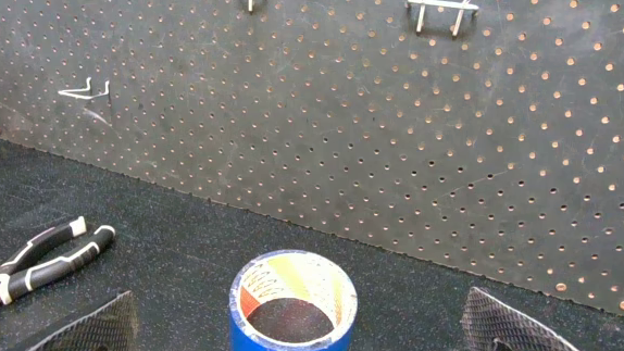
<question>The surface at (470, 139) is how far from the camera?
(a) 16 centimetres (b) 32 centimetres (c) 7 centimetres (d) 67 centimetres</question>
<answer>(b) 32 centimetres</answer>
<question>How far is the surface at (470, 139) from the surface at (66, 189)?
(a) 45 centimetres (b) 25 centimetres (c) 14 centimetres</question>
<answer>(a) 45 centimetres</answer>
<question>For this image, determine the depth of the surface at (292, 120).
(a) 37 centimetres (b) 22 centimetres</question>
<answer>(a) 37 centimetres</answer>
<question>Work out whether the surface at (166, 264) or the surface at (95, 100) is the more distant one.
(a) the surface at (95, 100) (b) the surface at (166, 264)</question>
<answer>(a) the surface at (95, 100)</answer>
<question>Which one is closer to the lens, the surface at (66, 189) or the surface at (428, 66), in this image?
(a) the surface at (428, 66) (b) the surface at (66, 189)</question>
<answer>(a) the surface at (428, 66)</answer>
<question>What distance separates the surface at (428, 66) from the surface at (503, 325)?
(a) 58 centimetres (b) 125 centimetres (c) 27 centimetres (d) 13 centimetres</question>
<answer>(c) 27 centimetres</answer>
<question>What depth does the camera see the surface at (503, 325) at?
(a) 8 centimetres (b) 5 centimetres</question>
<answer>(a) 8 centimetres</answer>
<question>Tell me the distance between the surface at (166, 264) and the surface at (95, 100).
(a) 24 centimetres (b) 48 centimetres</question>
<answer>(a) 24 centimetres</answer>
